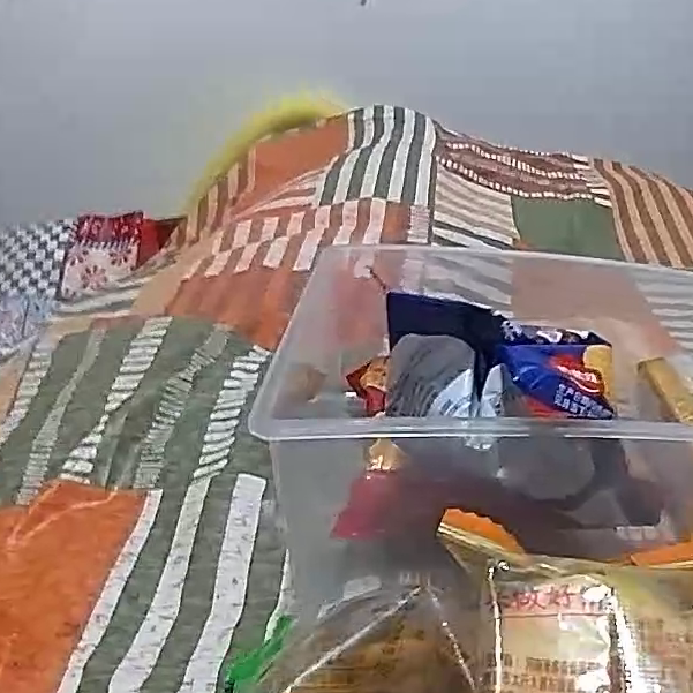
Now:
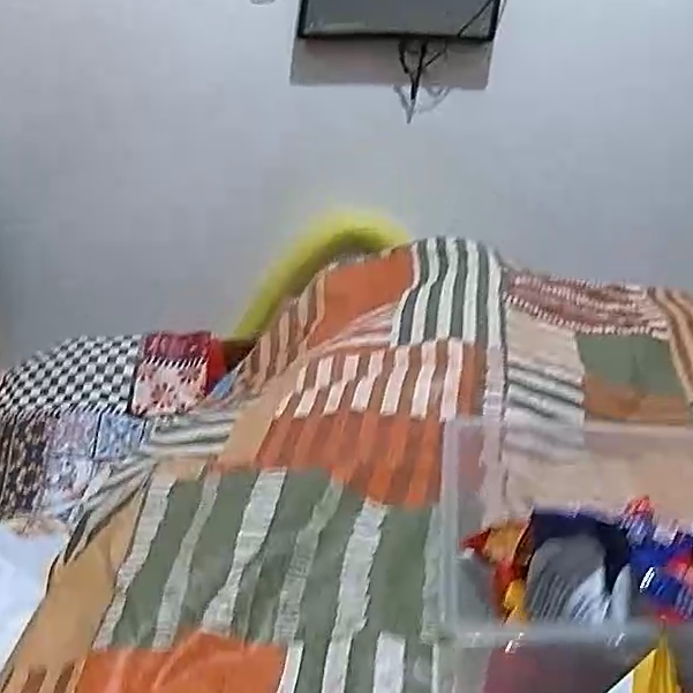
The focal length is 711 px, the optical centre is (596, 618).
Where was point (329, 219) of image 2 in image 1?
[275, 105]
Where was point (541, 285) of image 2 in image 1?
[479, 151]
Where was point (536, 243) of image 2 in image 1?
[490, 127]
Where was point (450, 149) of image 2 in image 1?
[404, 32]
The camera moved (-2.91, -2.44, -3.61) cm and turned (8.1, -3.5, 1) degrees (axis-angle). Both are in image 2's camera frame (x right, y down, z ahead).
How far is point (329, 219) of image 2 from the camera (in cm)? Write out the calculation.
Same point in image 1: (275, 105)
Lens distortion: too large to triangulate
Depth ≈ 126.2 cm
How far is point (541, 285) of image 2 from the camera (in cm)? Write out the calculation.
Same point in image 1: (479, 151)
Lens distortion: too large to triangulate
Depth ≈ 73.7 cm
